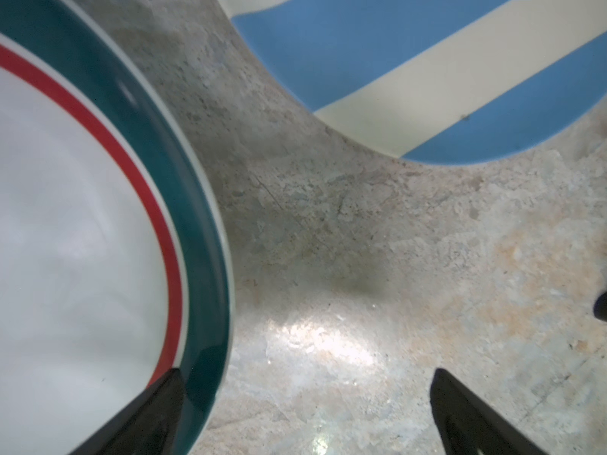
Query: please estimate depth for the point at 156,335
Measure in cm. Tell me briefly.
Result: It's 9.9 centimeters away.
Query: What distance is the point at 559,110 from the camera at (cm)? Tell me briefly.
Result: Estimated at 10.5 centimeters.
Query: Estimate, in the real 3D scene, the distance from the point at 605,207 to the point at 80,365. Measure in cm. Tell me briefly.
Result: About 25.2 centimeters.
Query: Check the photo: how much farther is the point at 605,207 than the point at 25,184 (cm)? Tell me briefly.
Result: Looks like 4.0 centimeters.
